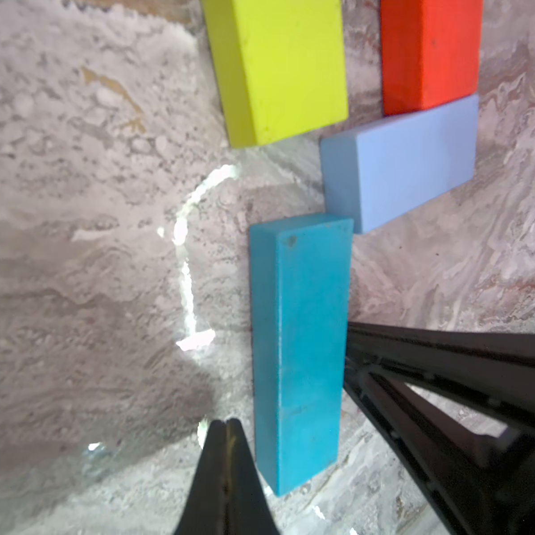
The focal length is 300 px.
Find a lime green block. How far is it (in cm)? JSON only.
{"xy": [278, 49], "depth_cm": 6.6}
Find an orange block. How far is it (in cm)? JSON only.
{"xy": [430, 30], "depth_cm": 8.6}
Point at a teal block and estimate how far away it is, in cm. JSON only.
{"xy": [298, 248], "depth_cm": 8.3}
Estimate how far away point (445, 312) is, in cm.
15.8
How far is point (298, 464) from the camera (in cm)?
10.6
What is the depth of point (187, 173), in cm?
7.9
